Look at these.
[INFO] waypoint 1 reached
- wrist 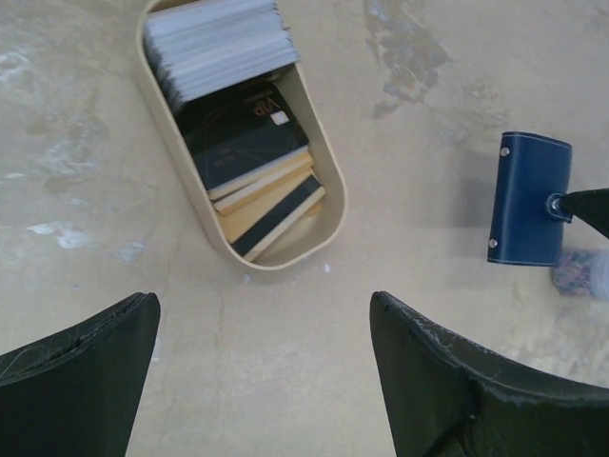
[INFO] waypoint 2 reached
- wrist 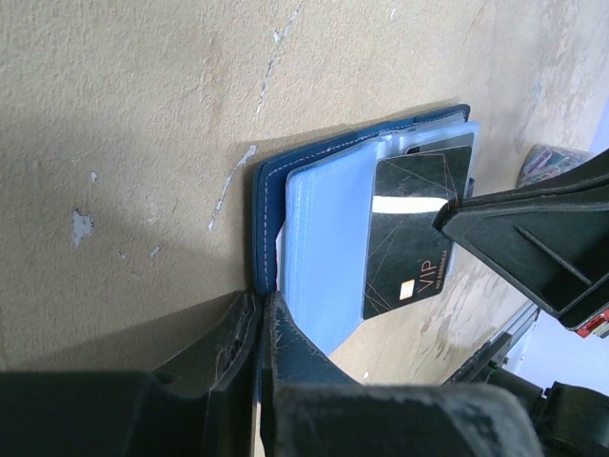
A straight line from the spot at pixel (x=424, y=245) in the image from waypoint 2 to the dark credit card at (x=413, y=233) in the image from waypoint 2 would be 0.6 inches long.
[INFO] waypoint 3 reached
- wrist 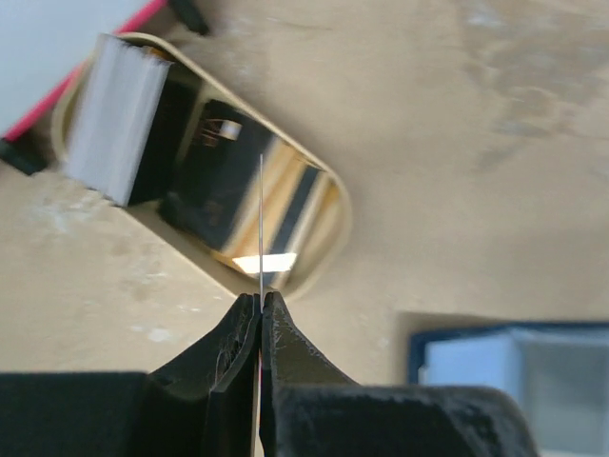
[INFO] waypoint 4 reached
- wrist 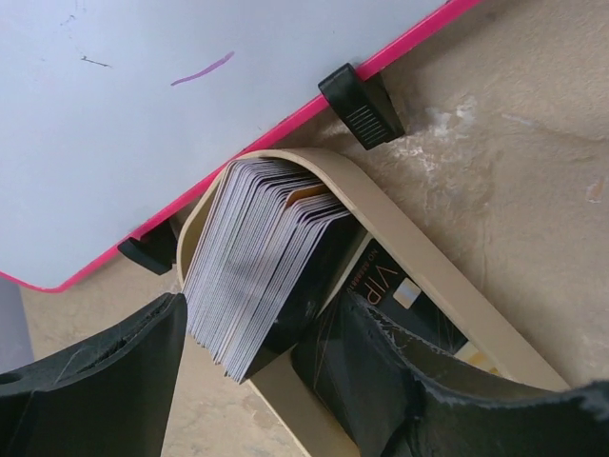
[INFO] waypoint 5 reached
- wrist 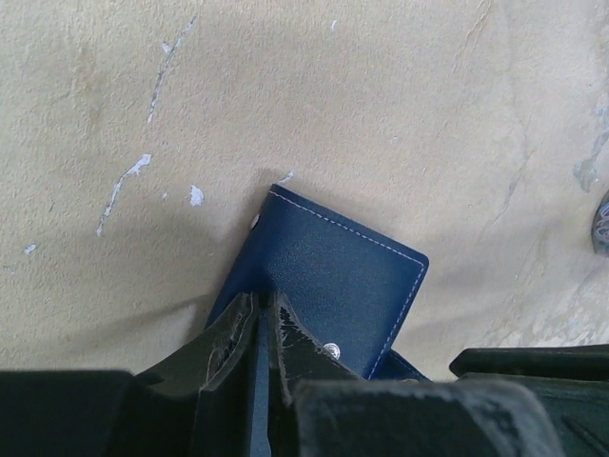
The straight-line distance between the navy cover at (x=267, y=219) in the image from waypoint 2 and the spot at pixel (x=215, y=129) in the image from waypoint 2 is 1.3 inches.
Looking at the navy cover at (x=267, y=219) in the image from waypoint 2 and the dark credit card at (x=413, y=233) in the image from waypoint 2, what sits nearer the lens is the navy cover.
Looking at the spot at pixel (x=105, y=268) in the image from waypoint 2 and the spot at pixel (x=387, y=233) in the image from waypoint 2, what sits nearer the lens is the spot at pixel (x=105, y=268) in the image from waypoint 2.
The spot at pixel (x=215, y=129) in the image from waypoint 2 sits 4.6 inches from the camera.
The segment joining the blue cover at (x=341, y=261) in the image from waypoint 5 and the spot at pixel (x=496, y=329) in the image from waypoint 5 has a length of 6.8 inches.
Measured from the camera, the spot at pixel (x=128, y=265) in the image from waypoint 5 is 5.3 inches away.
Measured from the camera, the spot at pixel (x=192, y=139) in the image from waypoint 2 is 4.4 inches away.
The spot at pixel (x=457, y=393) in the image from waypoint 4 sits 2.5 inches from the camera.
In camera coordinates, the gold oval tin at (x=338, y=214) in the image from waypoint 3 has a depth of 11.4 inches.
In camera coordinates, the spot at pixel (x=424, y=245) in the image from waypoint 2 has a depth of 8.5 inches.
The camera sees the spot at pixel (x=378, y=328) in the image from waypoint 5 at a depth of 6.8 inches.
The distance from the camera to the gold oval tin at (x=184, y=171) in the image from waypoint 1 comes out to 10.5 inches.
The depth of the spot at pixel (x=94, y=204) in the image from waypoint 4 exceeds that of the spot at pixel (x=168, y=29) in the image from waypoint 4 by 3.0 inches.
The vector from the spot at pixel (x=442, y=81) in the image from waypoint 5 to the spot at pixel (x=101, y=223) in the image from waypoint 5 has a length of 6.2 inches.
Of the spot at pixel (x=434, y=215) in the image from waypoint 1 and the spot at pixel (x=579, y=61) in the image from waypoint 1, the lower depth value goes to the spot at pixel (x=434, y=215) in the image from waypoint 1.
